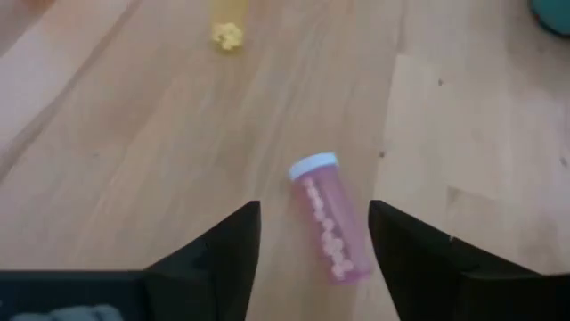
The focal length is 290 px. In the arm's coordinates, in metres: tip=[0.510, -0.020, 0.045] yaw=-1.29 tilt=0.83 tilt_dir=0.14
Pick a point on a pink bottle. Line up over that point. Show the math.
Pink bottle: at (327, 228)
Spot straight below the gripper: (292, 237)
Gap right in the picture ≈ 0.018 m
Gap up in the picture ≈ 0.004 m
Picture right, in the arm's axes = (cos(yaw), sin(yaw)) = (cos(-1.29), sin(-1.29)) = (0.277, -0.961)
Picture up, in the arm's axes = (-sin(yaw), cos(yaw)) = (0.961, 0.277)
Move = gap right × picture right + gap up × picture up = 0.018 × (0.277, -0.961) + 0.004 × (0.961, 0.277) = (0.009, -0.016) m
Goal = tip + move = (0.510, -0.020) + (0.009, -0.016) = (0.519, -0.036) m
Length of the move = √(0.009² + (-0.016)²) = 0.018 m
Lined up before the move (within 0.02 m)? 0.018 < 0.02, so yes
